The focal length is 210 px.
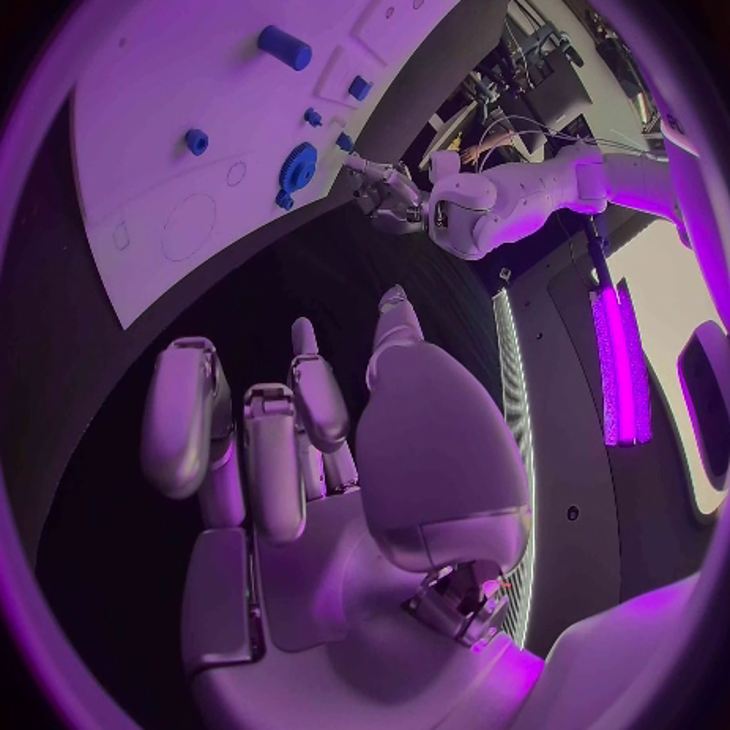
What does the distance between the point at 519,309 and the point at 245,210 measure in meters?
2.400

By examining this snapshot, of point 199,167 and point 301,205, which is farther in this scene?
point 301,205

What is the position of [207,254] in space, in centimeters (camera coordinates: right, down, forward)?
(-19.1, -10.8, 20.3)

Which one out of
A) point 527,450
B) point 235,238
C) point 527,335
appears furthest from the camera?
point 527,335

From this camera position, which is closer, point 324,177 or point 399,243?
point 324,177

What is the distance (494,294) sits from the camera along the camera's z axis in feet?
7.711

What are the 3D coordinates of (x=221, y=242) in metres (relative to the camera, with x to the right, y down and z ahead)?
(-0.179, -0.124, 0.213)

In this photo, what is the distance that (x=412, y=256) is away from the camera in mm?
1245

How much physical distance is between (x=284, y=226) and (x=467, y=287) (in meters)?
1.865

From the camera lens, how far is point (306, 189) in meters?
0.311

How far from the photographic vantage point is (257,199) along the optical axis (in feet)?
0.727

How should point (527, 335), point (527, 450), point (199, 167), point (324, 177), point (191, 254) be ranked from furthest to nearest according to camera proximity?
point (527, 335) → point (527, 450) → point (324, 177) → point (191, 254) → point (199, 167)

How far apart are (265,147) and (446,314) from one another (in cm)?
129.8

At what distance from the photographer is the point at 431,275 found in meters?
1.337

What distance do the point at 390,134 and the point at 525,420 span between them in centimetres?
160.5

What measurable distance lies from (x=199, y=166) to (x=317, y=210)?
0.363 m

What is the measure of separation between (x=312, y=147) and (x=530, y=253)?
2.621m

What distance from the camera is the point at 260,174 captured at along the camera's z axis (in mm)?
192

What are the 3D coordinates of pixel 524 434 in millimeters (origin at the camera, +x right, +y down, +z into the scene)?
(1132, 390, 1231)

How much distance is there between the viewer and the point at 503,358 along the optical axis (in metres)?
1.770

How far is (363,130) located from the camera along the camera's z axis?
310 mm

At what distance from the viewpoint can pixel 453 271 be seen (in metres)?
1.688
